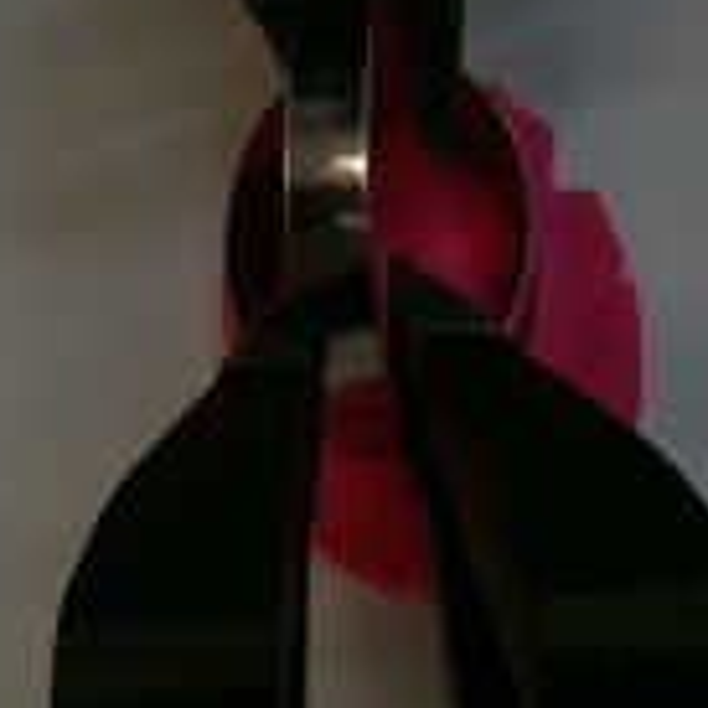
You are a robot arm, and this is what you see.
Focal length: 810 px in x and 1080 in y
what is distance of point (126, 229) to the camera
around 7.5 inches
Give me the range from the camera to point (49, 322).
around 7.5 inches
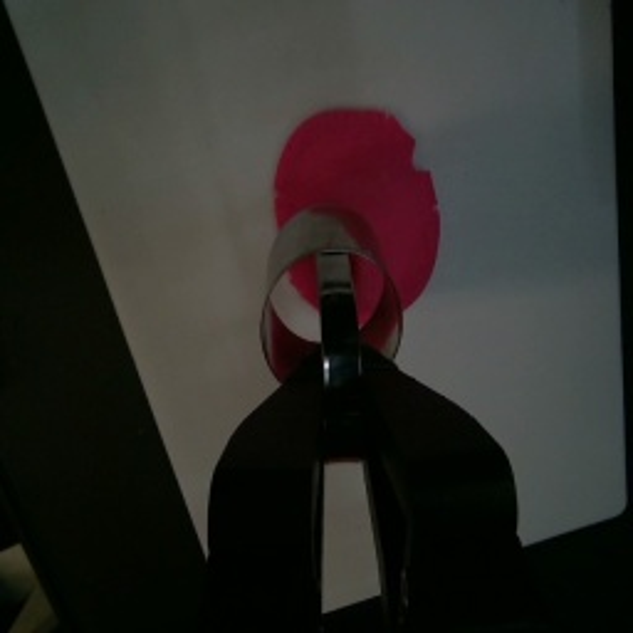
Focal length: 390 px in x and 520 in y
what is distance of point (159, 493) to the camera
around 10.5 inches
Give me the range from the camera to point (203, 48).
around 8.4 inches
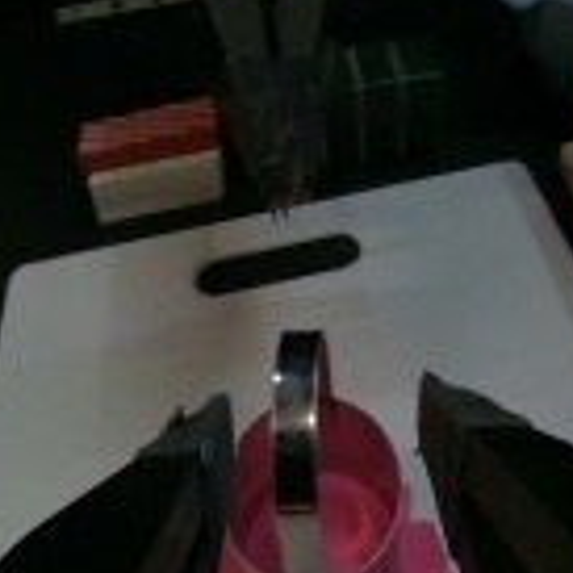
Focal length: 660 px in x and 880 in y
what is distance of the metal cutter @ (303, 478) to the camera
around 6.8 inches
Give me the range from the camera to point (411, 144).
around 16.0 inches
